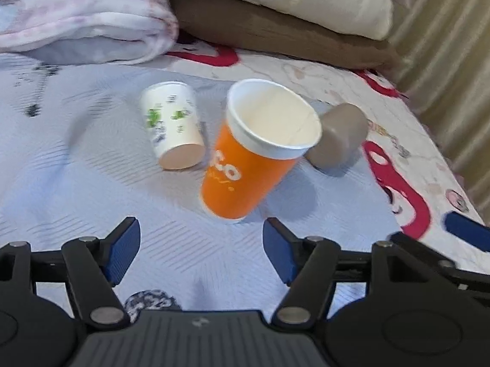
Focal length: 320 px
What's the grasp width for the orange cup @ column 269, row 128?
Answer:
0.068m.
The orange cup @ column 269, row 128 — depth?
Answer:
0.292m.
How long is the orange cup @ column 269, row 128 physically?
Answer:
0.135m.
If you measured straight from the orange cup @ column 269, row 128 to the bedspread @ column 410, row 170 with a ruler, what would you get?
Answer:
0.480m.
